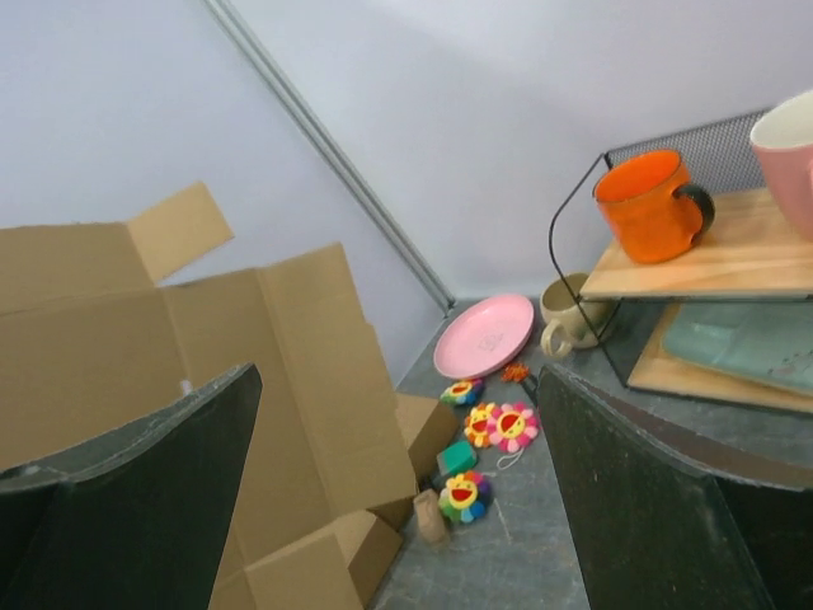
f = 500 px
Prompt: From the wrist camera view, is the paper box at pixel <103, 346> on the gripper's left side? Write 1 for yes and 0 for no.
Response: 1

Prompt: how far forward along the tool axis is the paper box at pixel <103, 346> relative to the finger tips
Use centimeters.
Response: about 8.3 cm

